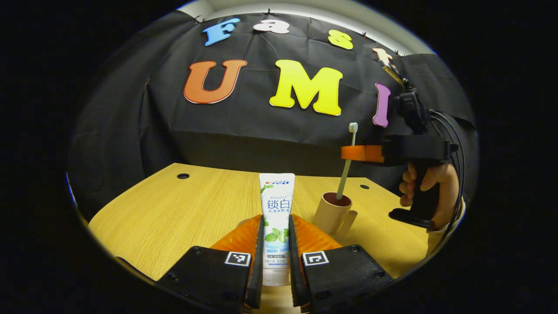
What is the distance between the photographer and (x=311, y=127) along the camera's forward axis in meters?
0.591

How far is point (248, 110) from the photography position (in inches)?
21.41

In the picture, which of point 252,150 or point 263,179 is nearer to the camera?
point 263,179

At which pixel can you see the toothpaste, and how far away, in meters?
[277, 209], 0.132 meters

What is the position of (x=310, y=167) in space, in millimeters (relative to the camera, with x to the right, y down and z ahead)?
(160, 40, 645)

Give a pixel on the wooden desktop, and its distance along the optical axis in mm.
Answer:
(174, 204), 271 mm

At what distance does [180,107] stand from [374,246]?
863mm

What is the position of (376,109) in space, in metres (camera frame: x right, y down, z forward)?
(0.549, -0.312, 0.573)

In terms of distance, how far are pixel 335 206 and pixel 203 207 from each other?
30.5 cm

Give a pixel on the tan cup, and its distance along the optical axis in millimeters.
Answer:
(333, 213), 233 millimeters

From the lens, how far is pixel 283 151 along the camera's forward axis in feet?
1.982

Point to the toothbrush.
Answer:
(346,168)

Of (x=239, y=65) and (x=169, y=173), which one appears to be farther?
(x=239, y=65)

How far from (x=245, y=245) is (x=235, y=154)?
537 mm

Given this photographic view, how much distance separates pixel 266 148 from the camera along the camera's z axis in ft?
1.932

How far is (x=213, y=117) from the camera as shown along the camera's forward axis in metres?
0.521

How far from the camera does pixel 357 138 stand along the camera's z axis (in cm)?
61.8

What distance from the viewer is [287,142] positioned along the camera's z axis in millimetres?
590

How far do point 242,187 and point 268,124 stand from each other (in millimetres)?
308

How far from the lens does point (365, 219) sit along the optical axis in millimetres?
313

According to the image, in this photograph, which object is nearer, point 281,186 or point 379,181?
point 281,186
